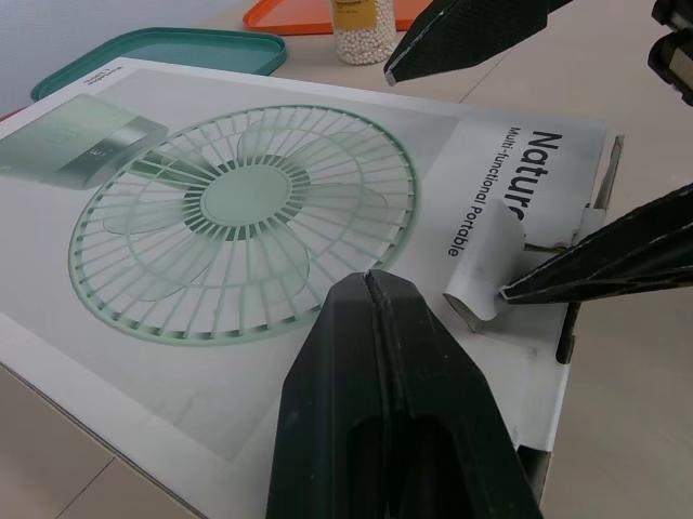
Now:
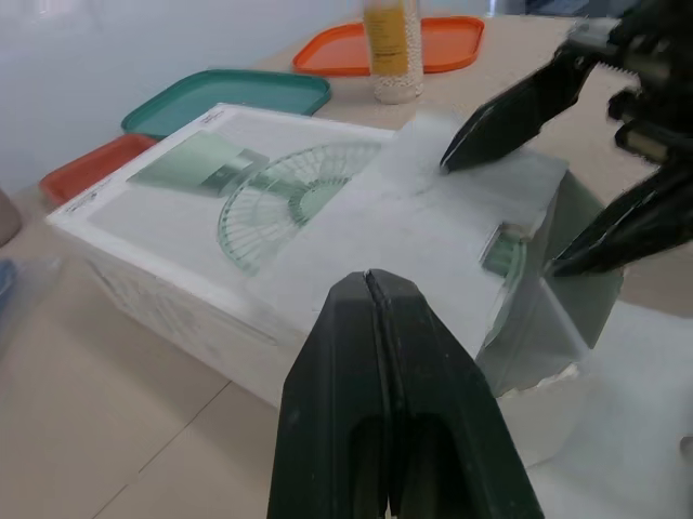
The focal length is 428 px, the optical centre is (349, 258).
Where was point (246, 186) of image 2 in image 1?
[127, 171]
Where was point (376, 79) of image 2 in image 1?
[339, 35]
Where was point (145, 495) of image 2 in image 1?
out of view
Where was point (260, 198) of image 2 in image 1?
[144, 189]
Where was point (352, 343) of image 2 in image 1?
on the gripper
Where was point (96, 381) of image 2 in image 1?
out of view
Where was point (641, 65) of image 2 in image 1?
out of view
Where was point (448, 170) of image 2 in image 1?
moved
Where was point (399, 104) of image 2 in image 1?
[366, 66]
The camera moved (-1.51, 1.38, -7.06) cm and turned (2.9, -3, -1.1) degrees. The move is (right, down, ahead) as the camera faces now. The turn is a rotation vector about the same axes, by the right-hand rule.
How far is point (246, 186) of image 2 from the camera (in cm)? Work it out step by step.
Same point in image 1: (127, 171)
Lens distortion: small
Corrected for the turn = (127, 171) rotated by (-2.9, 3, 1.1) degrees = (158, 191)
Parallax in x = 158 - 246 = -88 px
Pixels from centre = 158 - 349 = -191 px
Depth = (focal length × move right - pixels from centre × move ahead) / parallax = (428 × (-1.51) - (-191) × (-7.06)) / (-88) = (-646.28 - 1348.46) / (-88) = -1994.74 / (-88) = 22.7 cm
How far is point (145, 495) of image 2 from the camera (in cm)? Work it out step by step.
Same point in image 1: out of view, so can't triangulate
Estimated depth ≈ 21.0 cm
